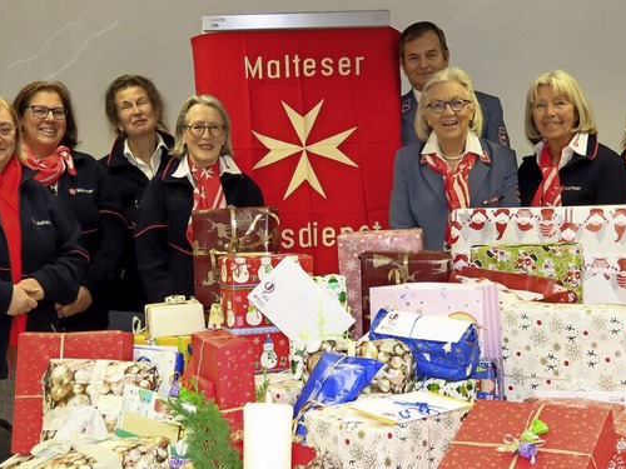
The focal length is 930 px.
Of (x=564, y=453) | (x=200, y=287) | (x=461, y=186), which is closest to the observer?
(x=564, y=453)

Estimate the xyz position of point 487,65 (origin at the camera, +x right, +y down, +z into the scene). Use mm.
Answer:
(992, -960, 5229)

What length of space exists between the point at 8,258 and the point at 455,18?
3066 mm

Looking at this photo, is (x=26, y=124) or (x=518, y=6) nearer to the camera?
(x=26, y=124)

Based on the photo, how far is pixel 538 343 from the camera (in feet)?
6.66

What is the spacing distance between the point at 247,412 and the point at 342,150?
8.80 ft

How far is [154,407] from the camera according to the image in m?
1.91

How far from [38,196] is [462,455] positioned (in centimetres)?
222

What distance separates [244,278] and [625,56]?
356 cm

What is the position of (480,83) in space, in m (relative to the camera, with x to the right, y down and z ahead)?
(0.95, -0.86, 5.25)

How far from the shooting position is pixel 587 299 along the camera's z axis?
8.06 ft

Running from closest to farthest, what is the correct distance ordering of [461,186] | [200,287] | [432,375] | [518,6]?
[432,375] → [200,287] → [461,186] → [518,6]

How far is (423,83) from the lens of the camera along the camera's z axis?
408 cm

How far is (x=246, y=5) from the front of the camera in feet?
17.4

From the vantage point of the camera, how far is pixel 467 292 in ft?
6.80

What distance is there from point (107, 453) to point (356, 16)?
9.26 ft

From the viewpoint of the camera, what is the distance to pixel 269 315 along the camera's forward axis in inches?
88.7

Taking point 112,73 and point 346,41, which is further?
point 112,73

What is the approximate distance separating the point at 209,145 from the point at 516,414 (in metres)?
2.08

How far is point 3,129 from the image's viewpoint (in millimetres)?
3225

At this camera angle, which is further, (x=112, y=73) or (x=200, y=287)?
(x=112, y=73)

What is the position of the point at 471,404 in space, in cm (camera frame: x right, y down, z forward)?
(31, 33, 180)

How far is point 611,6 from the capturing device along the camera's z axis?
16.9 feet
